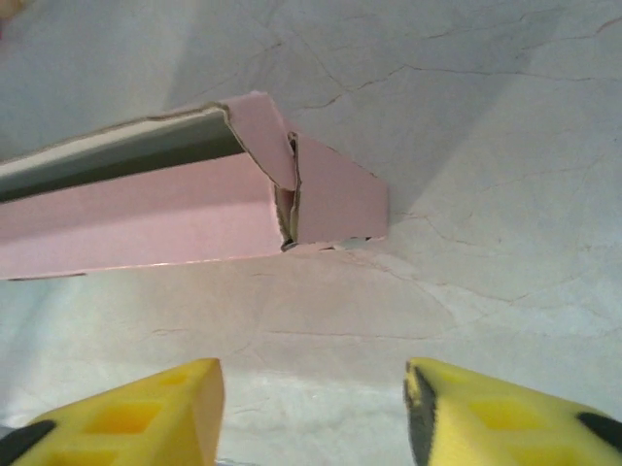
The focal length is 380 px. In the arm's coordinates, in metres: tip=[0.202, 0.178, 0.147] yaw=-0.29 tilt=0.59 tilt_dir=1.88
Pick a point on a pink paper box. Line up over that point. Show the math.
Pink paper box: at (215, 182)
Spot straight below the gripper: (395, 298)
Offset right in the picture ≈ -0.030 m
Offset up in the picture ≈ 0.051 m
Picture right, in the arm's axes = (cos(yaw), sin(yaw)) = (cos(-0.29), sin(-0.29)) = (0.958, -0.286)
Picture up, in the arm's axes = (-sin(yaw), cos(yaw)) = (0.286, 0.958)
Move = offset right × picture right + offset up × picture up = -0.030 × (0.958, -0.286) + 0.051 × (0.286, 0.958) = (-0.014, 0.057) m
New position = tip + move = (0.202, 0.178) + (-0.014, 0.057) = (0.188, 0.235) m
Length of the move = √((-0.014)² + 0.057²) = 0.059 m
Lined up to begin with (within 0.02 m)? 0.059 ≥ 0.02, so no
